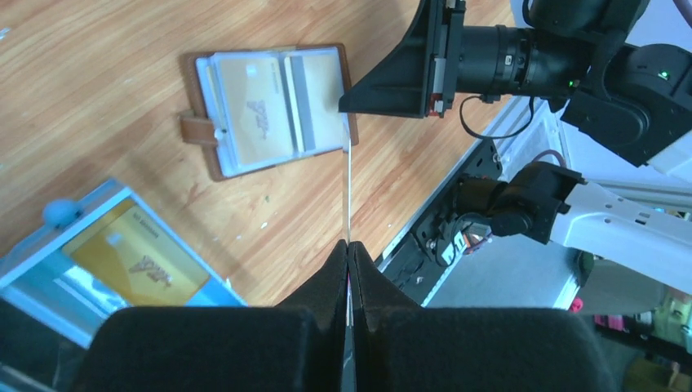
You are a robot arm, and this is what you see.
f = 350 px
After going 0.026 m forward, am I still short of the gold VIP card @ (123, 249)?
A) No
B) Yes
B
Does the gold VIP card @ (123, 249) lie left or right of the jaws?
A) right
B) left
B
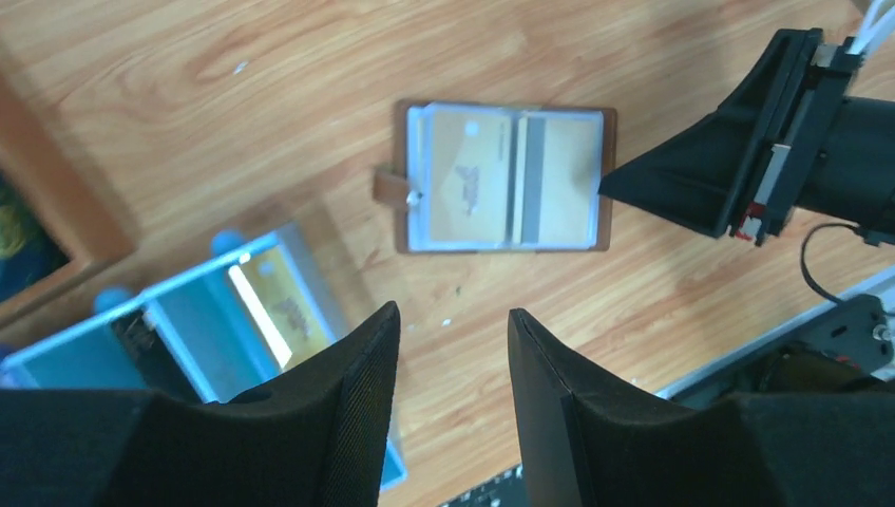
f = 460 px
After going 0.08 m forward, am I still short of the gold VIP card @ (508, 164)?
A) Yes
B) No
A
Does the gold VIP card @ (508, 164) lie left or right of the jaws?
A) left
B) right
B
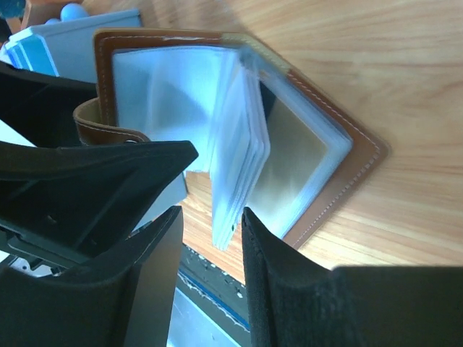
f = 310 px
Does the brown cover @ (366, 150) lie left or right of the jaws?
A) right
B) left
A
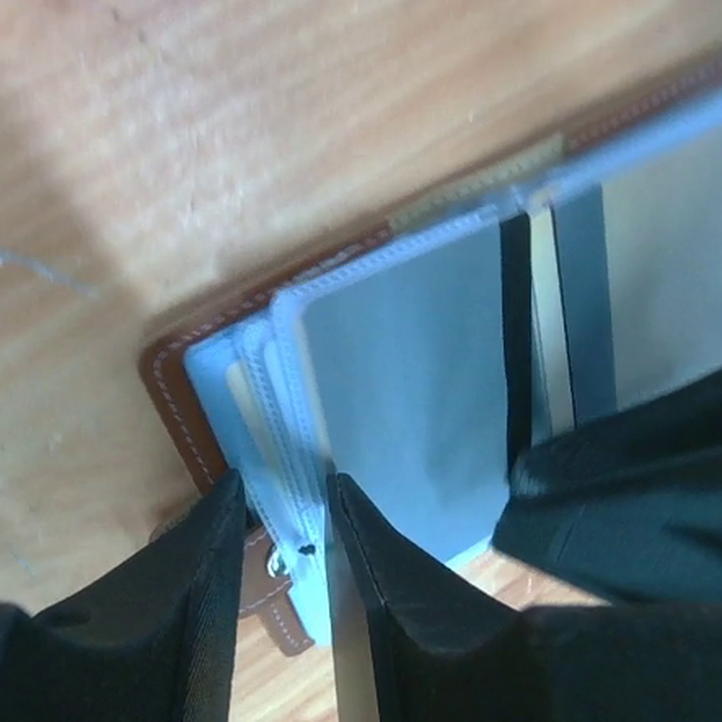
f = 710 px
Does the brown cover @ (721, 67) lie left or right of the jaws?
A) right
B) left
A
